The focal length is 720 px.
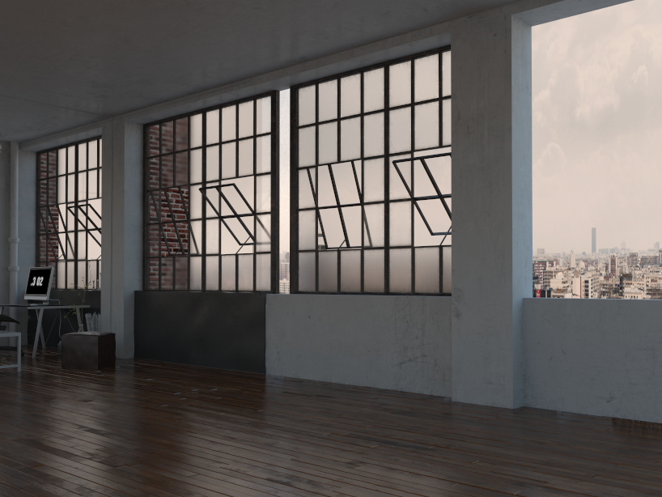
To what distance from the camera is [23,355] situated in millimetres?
9752

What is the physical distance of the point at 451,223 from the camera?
6837 millimetres

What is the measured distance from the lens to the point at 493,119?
19.6 ft

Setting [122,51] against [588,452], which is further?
[122,51]

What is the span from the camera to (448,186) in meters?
6.51

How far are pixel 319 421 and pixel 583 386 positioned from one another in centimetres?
208

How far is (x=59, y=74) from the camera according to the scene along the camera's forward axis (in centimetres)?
772

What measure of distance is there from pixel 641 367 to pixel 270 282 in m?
4.04

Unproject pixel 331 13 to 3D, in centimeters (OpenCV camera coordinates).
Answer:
(0, -196, 607)

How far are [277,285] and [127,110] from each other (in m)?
3.32

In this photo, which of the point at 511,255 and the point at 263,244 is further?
the point at 263,244

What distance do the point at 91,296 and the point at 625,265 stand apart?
26301mm

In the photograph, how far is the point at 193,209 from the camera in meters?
9.02

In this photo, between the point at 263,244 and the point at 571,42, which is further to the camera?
the point at 571,42

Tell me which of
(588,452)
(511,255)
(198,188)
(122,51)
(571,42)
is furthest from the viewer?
(571,42)

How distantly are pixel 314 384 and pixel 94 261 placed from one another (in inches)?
194

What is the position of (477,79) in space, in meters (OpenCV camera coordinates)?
(1.22, -1.40, 6.08)

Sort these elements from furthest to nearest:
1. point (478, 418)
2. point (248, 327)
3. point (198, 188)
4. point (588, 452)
1. point (198, 188)
2. point (248, 327)
3. point (478, 418)
4. point (588, 452)

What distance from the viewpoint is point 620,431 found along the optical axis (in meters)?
4.88

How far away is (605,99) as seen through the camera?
32312 millimetres

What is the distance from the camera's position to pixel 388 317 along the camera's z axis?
681 cm

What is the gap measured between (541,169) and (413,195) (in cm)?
2966

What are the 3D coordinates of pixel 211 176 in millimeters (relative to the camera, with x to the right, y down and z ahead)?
(-1470, -880, 8812)
